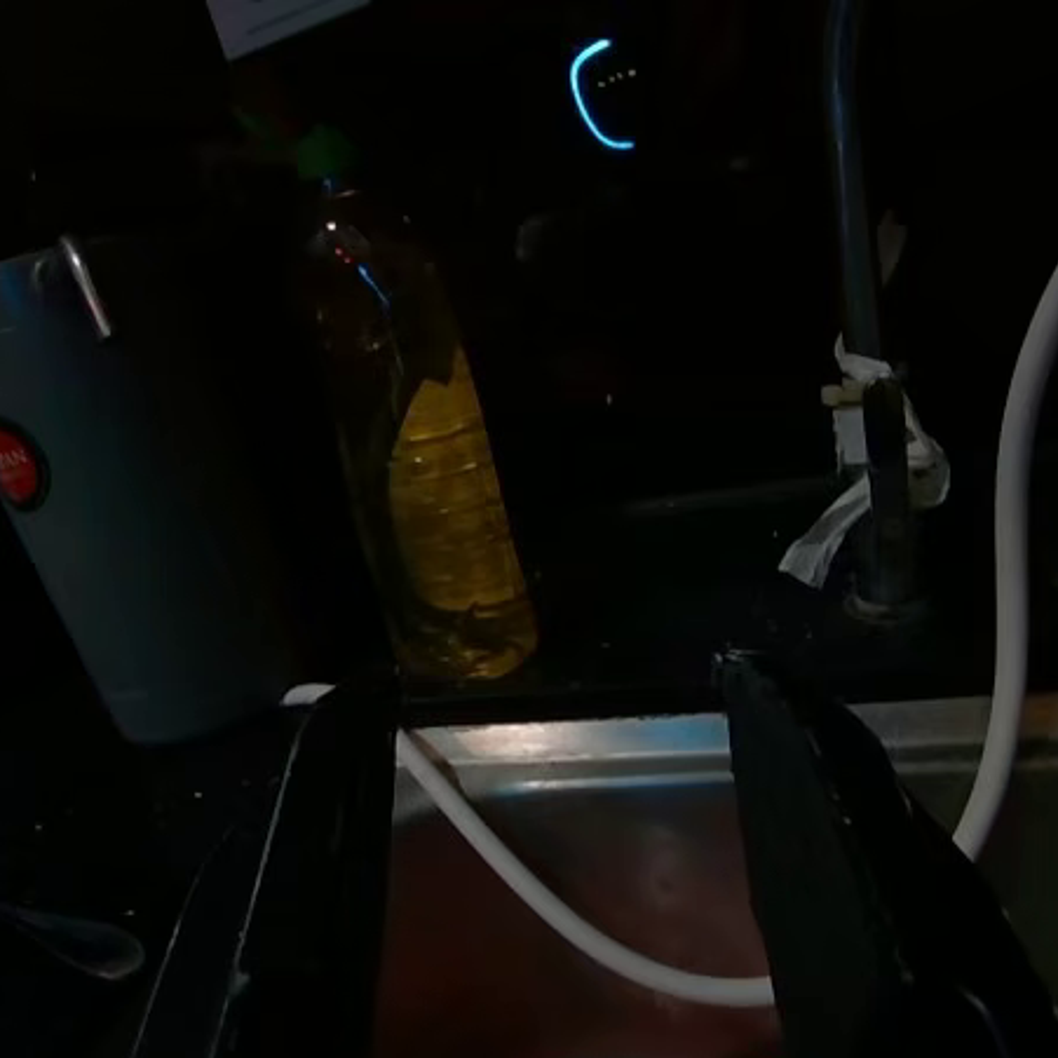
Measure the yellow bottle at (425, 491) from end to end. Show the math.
Actual size ≈ 23.1 cm
Opposite edges: (348, 191), (473, 677)
Size in the image = sqrt((473 - 348)^2 + (677 - 191)^2) = 502 px
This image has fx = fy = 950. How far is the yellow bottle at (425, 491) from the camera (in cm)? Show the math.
Depth = focal length * actual size / size in the image = 950 * 23.1 / 502 = 43.7 cm
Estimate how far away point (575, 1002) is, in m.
0.445
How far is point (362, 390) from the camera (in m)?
0.436
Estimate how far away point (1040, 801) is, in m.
0.352
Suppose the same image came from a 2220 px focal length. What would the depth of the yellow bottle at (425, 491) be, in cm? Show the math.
Depth = focal length * actual size / size in the image = 2220 * 23.1 / 502 = 102.2 cm
